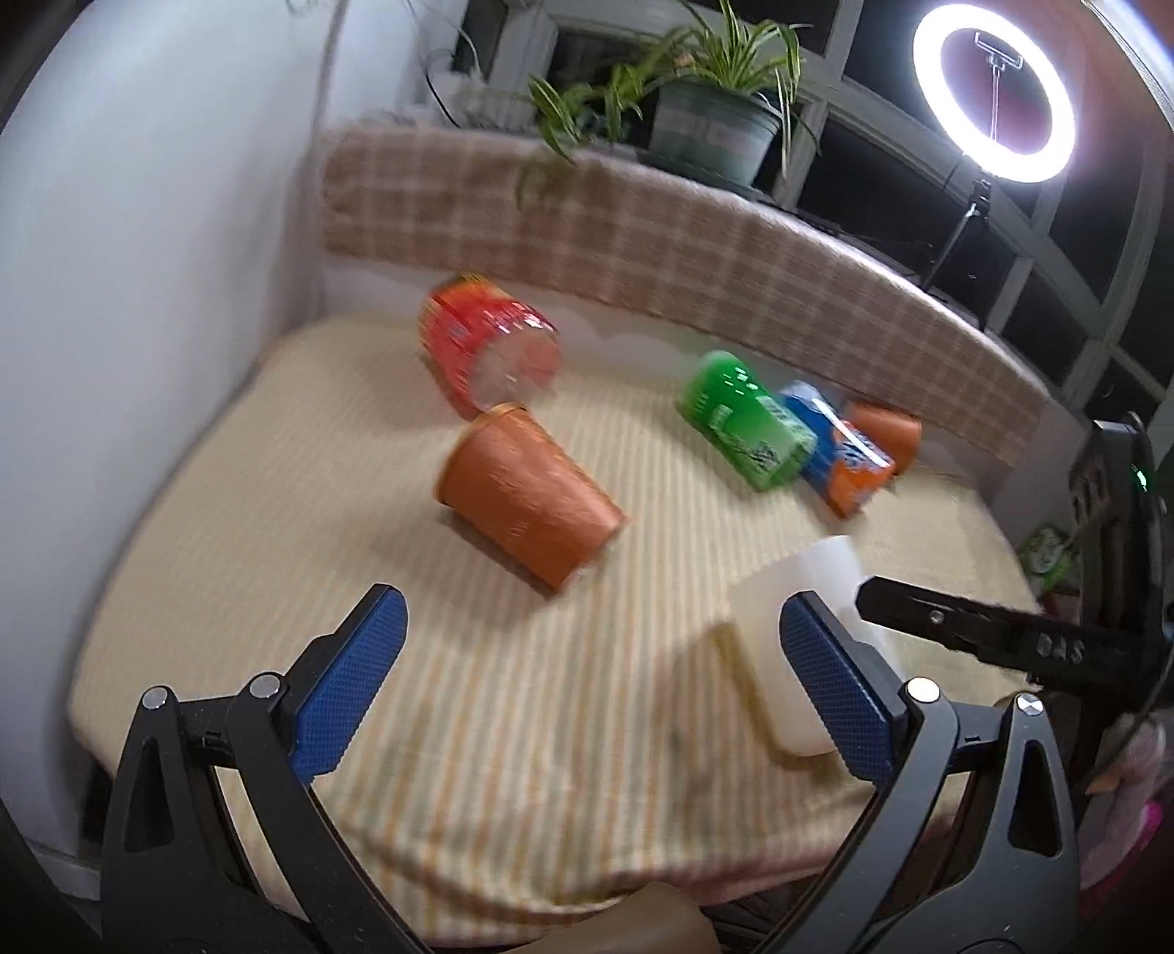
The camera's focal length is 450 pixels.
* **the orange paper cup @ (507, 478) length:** 8.9 centimeters.
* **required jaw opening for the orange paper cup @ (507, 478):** 5.8 centimeters.
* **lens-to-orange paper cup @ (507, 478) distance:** 21.7 centimeters.
